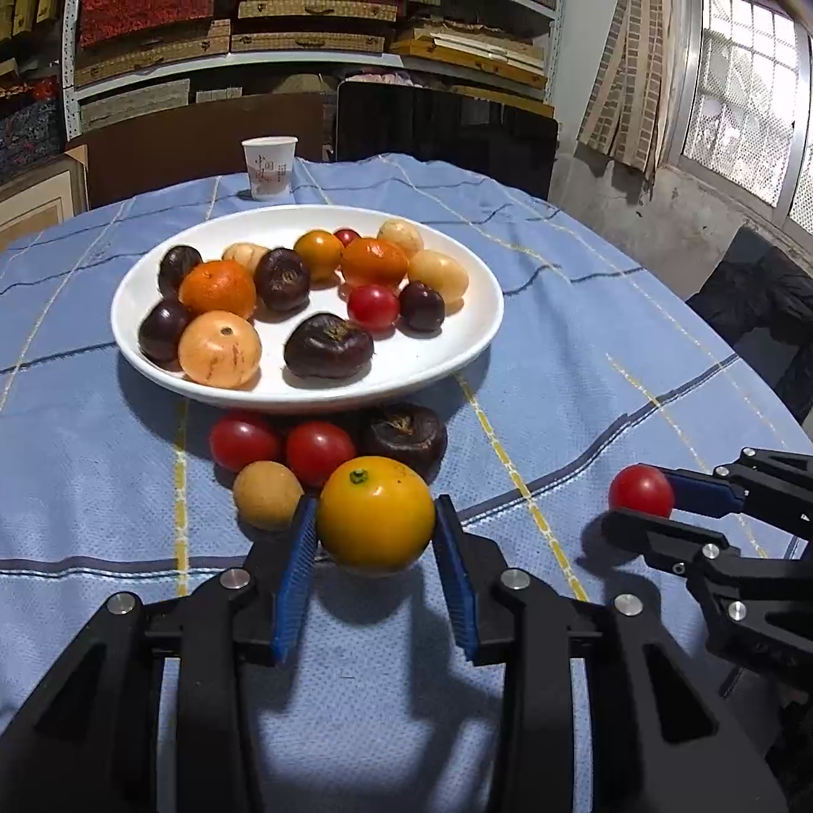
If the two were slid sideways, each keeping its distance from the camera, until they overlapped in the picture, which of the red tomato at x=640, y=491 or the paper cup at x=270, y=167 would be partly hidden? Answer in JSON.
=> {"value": "the paper cup"}
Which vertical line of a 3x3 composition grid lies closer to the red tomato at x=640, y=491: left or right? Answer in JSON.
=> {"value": "right"}
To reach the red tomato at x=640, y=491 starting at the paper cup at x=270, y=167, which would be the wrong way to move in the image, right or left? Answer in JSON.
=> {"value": "left"}
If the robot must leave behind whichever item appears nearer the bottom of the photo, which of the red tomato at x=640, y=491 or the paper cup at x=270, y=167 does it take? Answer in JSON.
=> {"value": "the paper cup"}
